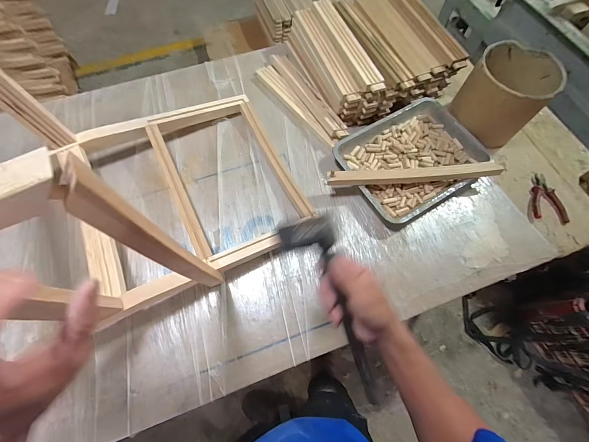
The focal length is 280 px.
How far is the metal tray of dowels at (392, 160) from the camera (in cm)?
82.3
